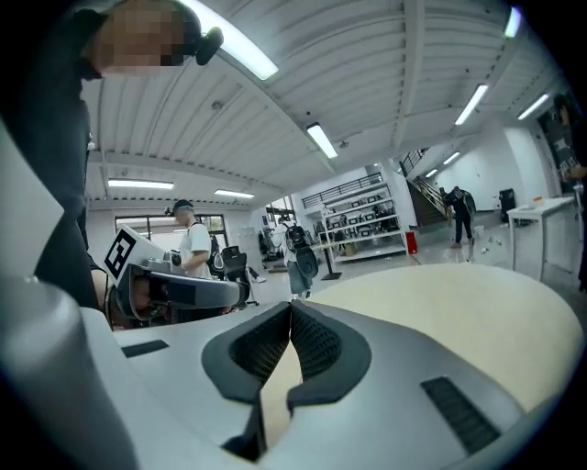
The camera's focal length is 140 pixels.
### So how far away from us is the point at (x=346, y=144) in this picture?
7.9 ft

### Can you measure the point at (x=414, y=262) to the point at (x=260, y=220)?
16.6 ft

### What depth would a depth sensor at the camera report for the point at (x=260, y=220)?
17.9 ft

